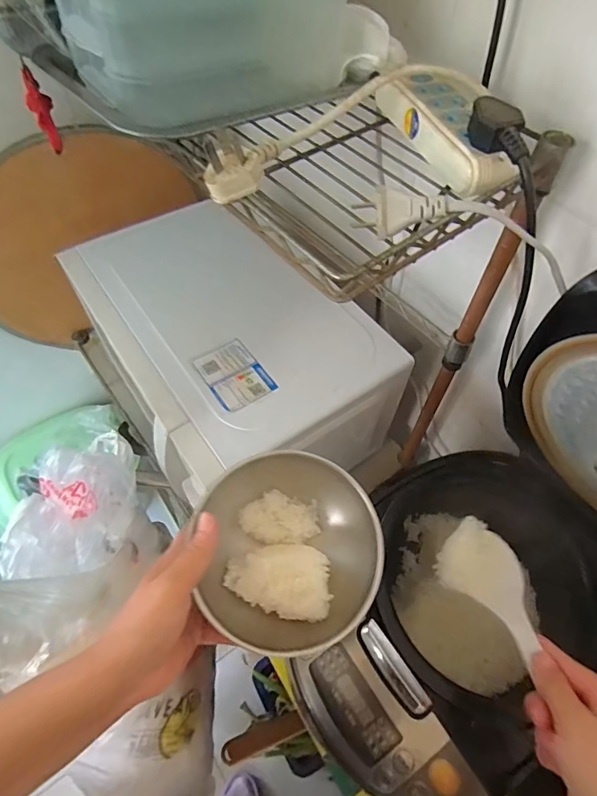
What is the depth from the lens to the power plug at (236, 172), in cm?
28.5
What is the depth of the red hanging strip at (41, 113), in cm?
60.2
